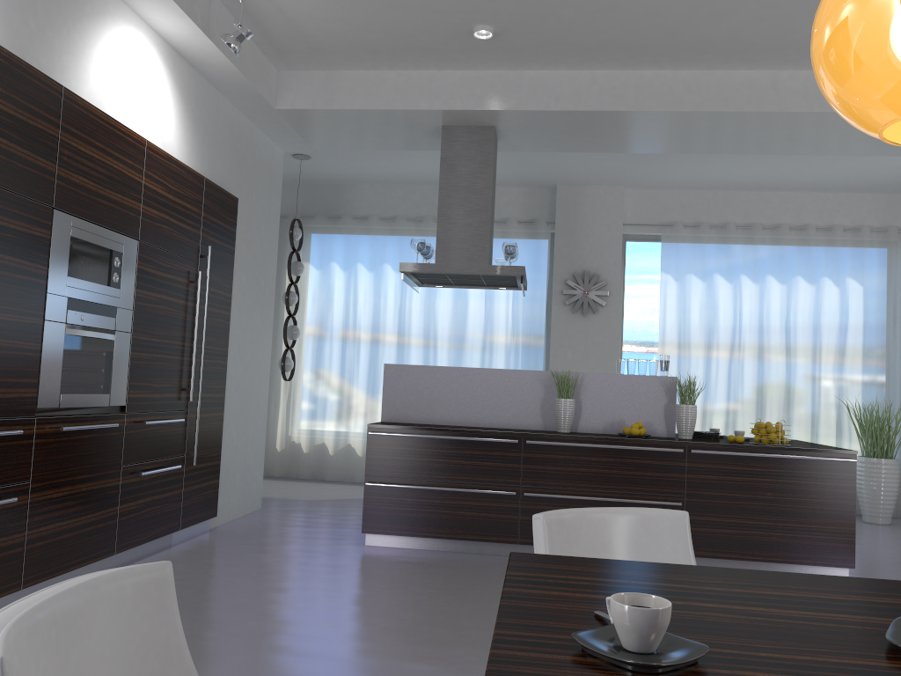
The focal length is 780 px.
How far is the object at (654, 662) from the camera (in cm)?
105.2
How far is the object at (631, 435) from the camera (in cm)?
555.0
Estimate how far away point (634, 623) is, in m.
1.027
